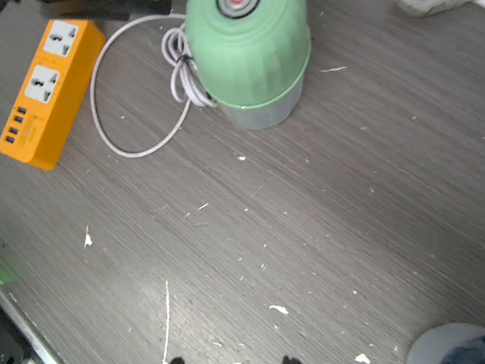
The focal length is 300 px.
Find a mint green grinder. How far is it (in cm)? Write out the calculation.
Position in the image: (248, 24)
Opposite edges: (190, 48), (309, 31)
Apparent span = sqrt((309 - 190)**2 + (48 - 31)**2) = 120 px
Physical span ~ 7.7 cm
Distance = focal length * physical span / apparent span = 300 * 7.7 / 120 = 19.2 cm
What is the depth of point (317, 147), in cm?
27.4
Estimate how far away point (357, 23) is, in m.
0.282
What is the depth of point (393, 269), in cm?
24.7
